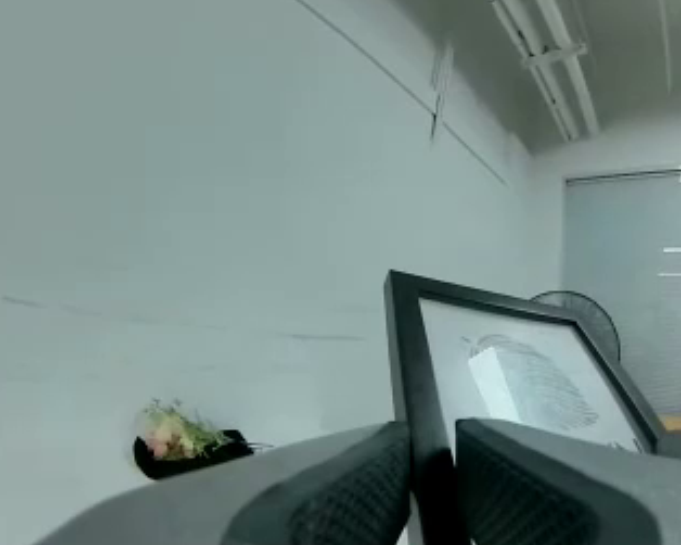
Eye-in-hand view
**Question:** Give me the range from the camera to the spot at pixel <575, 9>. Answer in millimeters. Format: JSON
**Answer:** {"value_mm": 1340}

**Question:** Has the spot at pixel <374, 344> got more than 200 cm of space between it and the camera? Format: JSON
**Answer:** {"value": false}

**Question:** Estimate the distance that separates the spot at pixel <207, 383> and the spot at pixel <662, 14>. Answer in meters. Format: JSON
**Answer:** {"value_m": 2.694}

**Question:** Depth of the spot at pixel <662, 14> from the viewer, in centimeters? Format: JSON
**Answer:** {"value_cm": 93.2}

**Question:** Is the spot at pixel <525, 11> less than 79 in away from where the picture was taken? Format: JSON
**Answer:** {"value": true}

